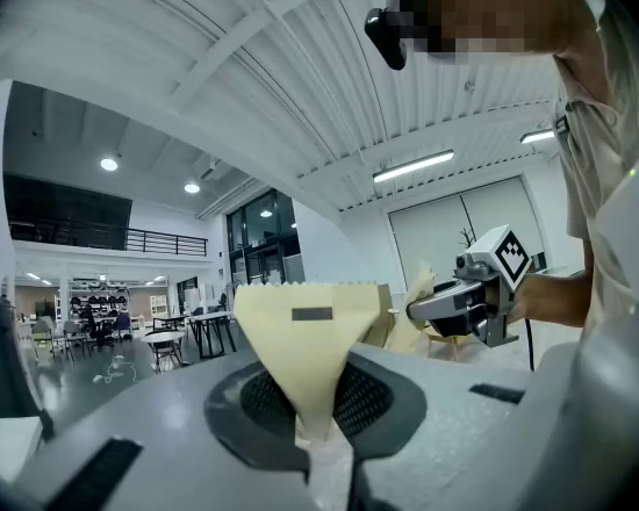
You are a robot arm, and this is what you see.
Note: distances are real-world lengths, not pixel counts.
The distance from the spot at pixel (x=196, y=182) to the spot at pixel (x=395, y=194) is 23.6 ft.
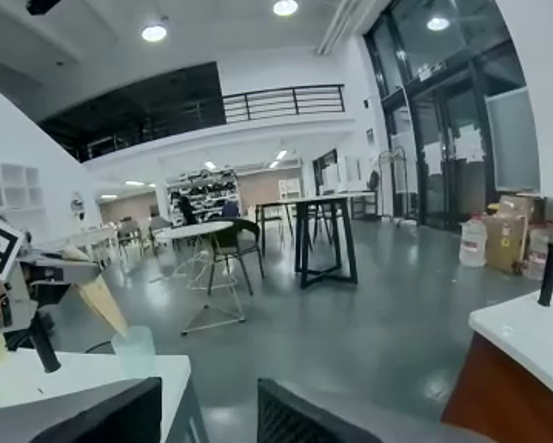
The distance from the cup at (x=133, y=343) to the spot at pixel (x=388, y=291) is 6.3 ft.
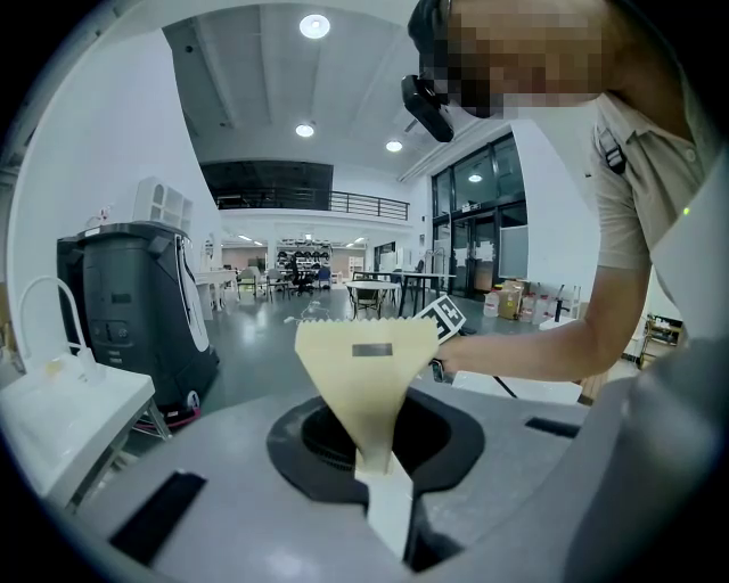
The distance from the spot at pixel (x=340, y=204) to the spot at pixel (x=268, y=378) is 20.9 ft.
